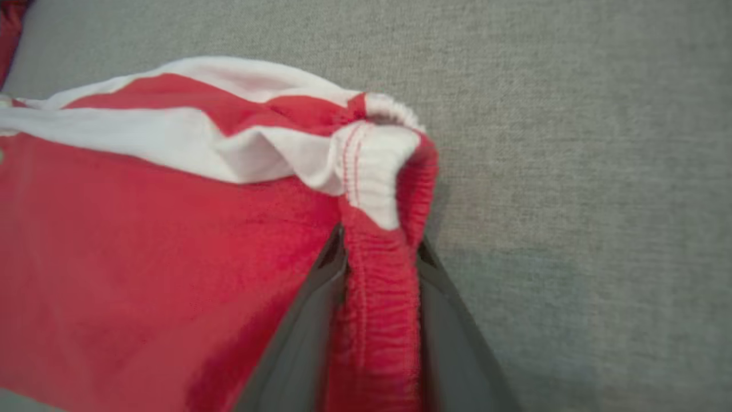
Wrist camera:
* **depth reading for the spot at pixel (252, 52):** 5.3 inches
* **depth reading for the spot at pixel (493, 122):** 3.7 inches
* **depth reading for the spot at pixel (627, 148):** 3.2 inches
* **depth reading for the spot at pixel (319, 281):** 2.8 inches
